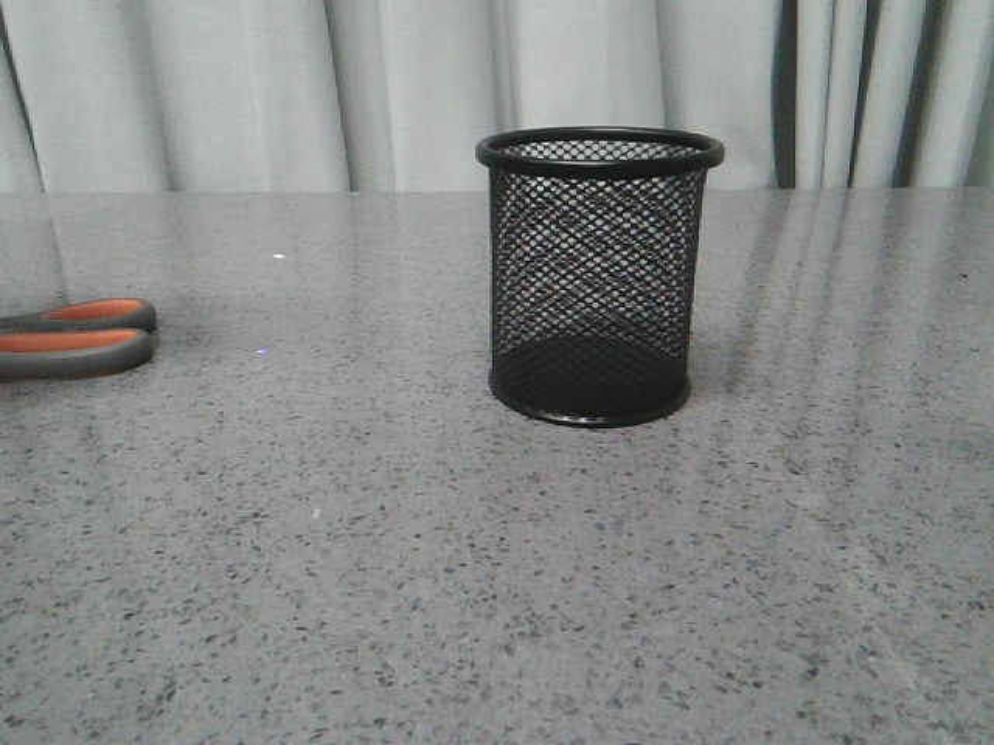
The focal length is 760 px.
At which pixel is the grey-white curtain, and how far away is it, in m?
(129, 95), 0.640 m
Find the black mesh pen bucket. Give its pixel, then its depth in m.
(595, 286), 0.260 m
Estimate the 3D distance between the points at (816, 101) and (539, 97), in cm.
23.9
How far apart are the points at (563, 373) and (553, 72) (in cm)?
44.4
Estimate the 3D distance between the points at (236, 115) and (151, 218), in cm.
12.0
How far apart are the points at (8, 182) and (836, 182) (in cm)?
73.4
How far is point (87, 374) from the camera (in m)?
0.317
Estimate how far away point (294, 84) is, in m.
0.634
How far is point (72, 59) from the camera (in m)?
0.628
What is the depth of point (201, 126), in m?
0.694
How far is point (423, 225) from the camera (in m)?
0.684
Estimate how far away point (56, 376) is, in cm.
31.4
